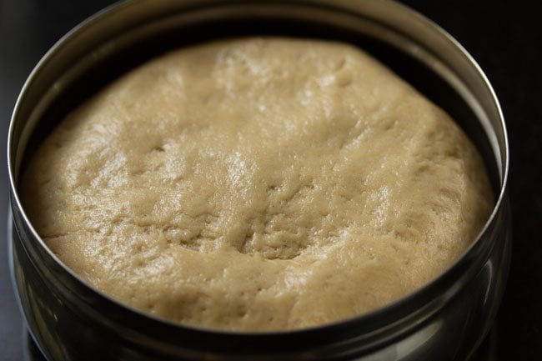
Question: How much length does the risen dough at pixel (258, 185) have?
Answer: approx. 16.5 cm

